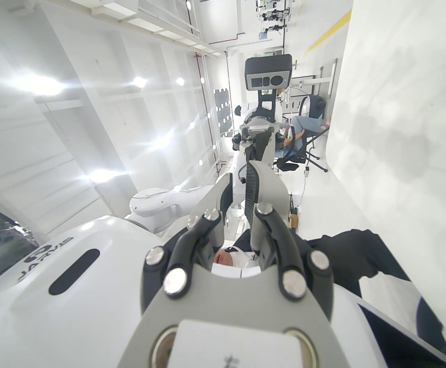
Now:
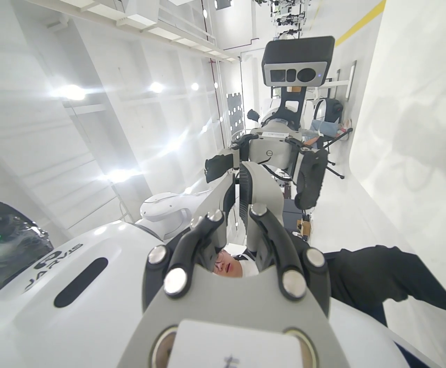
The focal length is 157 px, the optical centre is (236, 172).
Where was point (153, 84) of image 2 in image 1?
[135, 79]
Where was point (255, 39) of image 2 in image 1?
[241, 34]
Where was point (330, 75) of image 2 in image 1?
[313, 72]
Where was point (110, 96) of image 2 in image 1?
[89, 92]
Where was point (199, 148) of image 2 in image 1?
[187, 146]
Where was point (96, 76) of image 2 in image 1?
[71, 69]
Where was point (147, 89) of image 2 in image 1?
[129, 84]
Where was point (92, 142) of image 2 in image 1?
[70, 140]
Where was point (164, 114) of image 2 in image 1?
[149, 110]
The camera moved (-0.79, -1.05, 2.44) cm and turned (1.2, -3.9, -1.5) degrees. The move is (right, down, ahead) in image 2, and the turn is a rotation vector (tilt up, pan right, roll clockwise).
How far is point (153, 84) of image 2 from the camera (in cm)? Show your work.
Match in image 1: (135, 79)
Lens distortion: small
Corrected for the turn = (135, 79) rotated by (-1.2, 3.9, 1.5) degrees = (153, 85)
Shift in y = 85 − 84 = 1 px, too small to triangulate
Depth by eye ≈ 408.3 cm
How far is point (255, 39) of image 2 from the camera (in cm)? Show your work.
Match in image 1: (241, 34)
Lens distortion: small
Corrected for the turn = (241, 34) rotated by (-1.2, 3.9, 1.5) degrees = (255, 39)
Shift in x = 255 − 255 = 0 px, too small to triangulate
Depth by eye ≈ 543.6 cm
